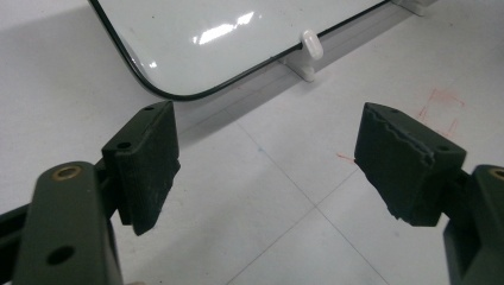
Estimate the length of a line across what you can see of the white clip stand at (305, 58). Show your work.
True size ≈ 3.1 cm
Opposite edges: (296, 72), (319, 40)
Size in pixels = √((319 − 296)² + (72 − 40)²) = 39 px
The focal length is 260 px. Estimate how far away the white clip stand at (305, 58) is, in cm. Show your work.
Distance = focal length × true size ÷ size in pixels = 260 × 3.1 ÷ 39 = 20.7 cm
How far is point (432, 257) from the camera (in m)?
0.140
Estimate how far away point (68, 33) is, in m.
0.225
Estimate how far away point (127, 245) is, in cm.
13.4
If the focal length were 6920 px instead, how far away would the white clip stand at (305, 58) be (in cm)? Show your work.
Distance = focal length × true size ÷ size in pixels = 6920 × 3.1 ÷ 39 = 550.1 cm
